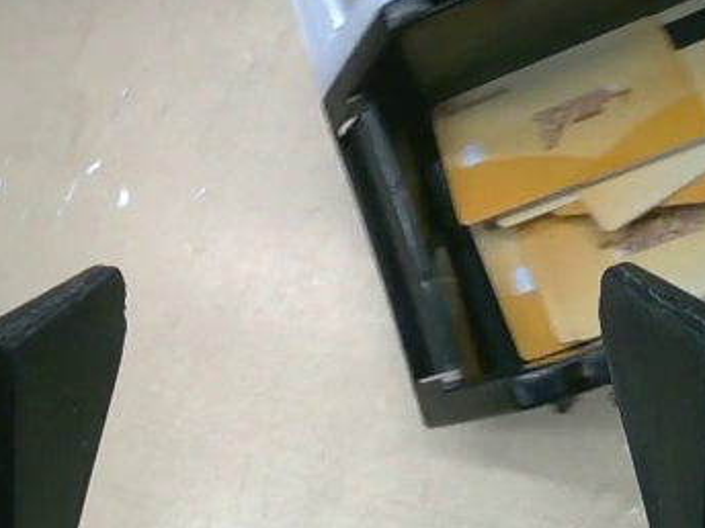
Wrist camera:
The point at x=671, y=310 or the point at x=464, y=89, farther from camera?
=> the point at x=464, y=89
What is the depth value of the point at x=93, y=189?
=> 14.0 inches
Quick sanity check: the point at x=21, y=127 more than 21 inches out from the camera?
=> no
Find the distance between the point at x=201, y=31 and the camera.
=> 13.5 inches
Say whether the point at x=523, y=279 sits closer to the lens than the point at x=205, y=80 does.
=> yes
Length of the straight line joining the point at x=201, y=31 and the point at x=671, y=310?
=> 10.8 inches
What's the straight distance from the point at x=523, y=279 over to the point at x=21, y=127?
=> 9.6 inches
